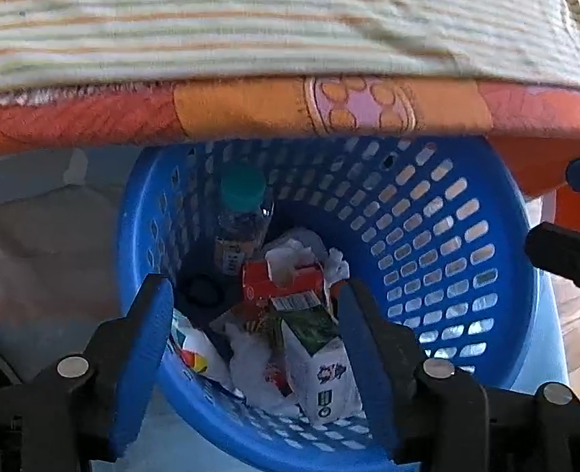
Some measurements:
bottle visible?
Yes

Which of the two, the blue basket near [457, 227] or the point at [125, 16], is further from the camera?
The blue basket near [457, 227]

